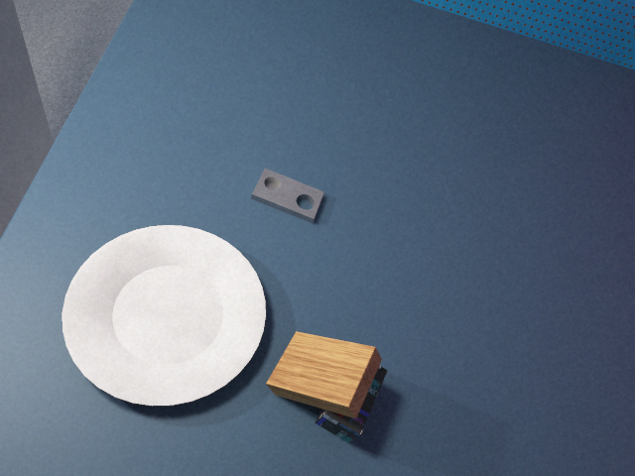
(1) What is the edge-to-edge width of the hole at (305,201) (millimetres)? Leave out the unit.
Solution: 19
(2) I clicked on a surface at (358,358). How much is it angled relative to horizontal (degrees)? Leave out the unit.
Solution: 40
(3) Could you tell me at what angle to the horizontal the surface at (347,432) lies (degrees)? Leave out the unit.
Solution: 89
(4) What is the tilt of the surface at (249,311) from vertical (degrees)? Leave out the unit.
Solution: 73
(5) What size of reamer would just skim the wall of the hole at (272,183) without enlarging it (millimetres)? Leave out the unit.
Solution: 17
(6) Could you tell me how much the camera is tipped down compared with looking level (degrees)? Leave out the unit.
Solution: 55
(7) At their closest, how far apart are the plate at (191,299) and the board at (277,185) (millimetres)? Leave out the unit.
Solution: 66
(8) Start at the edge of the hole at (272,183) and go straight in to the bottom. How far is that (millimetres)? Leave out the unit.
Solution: 7
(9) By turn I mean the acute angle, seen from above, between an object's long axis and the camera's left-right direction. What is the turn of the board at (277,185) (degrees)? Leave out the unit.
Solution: 17
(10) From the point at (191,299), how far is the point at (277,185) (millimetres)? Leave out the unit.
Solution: 155
